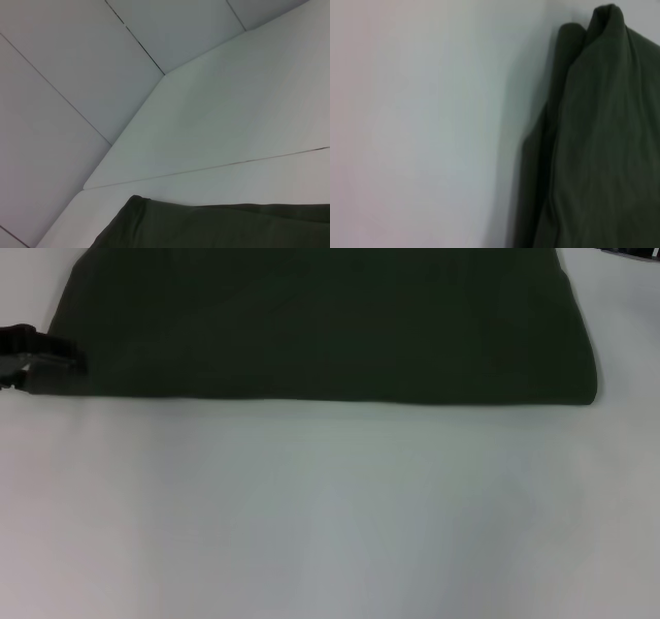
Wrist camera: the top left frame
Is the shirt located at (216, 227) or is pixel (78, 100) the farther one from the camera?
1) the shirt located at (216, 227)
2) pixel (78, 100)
2
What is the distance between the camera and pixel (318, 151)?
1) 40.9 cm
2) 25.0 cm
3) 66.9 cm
1
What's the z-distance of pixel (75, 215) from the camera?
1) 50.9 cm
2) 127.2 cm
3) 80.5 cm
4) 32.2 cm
3
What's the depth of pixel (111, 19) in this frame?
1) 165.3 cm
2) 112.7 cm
2
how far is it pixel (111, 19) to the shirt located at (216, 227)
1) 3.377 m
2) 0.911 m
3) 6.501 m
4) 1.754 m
2
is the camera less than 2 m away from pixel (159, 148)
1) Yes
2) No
1
